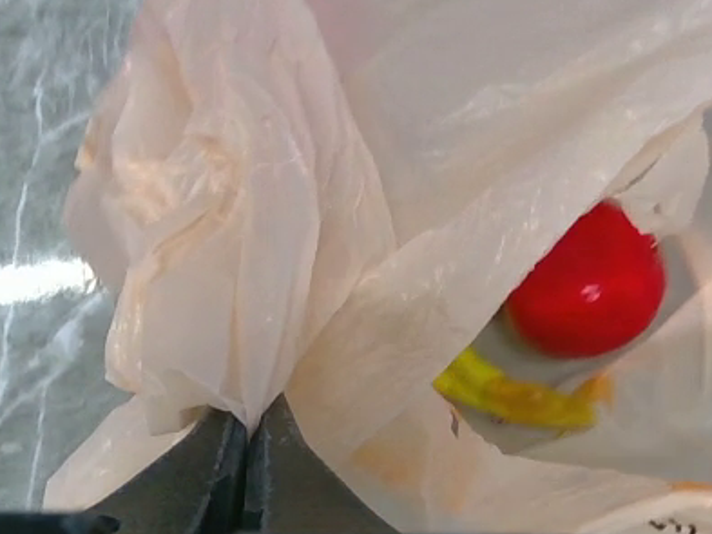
**Depth of pixel (513, 406) from the viewer in centimeters?**
approximately 31.7 centimeters

**Depth of pixel (196, 261) from the viewer in centimeters?**
approximately 14.5 centimeters

**Depth of pixel (84, 317) from the viewer in centimeters?**
approximately 31.9 centimeters

**Depth of pixel (270, 133) from the viewer in centimeters?**
approximately 15.5 centimeters

